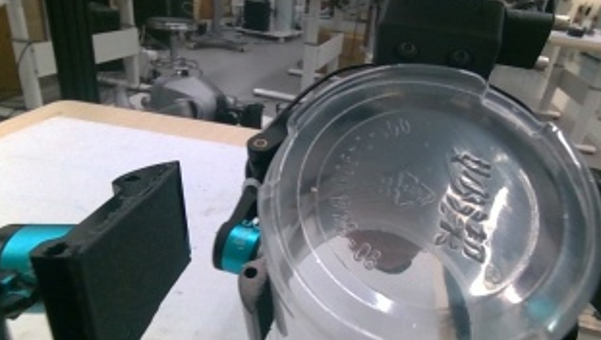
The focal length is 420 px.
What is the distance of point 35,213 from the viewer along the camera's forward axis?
1.274 feet

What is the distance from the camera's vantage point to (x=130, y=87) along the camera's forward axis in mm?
2503

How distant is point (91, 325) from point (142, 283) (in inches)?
0.59

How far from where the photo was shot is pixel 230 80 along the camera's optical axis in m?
3.156

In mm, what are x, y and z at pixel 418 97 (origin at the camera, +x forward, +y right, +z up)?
(83, 24, 15)

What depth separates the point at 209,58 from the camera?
3.769 m

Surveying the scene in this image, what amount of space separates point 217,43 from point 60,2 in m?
3.237

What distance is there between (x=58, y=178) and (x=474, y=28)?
43.9 cm

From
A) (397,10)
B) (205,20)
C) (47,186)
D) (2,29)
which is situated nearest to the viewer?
(397,10)

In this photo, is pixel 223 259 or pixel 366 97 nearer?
pixel 366 97

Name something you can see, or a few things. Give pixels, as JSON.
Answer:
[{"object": "cup", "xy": [424, 226]}]

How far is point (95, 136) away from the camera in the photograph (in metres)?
0.553

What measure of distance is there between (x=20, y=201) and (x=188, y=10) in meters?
4.027

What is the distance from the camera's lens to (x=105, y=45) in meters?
2.341

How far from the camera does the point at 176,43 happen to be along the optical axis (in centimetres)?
300.6

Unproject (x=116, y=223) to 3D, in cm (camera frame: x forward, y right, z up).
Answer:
(7.3, -3.1, -0.9)

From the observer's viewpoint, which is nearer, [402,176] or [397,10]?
[402,176]

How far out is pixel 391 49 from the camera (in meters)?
0.163
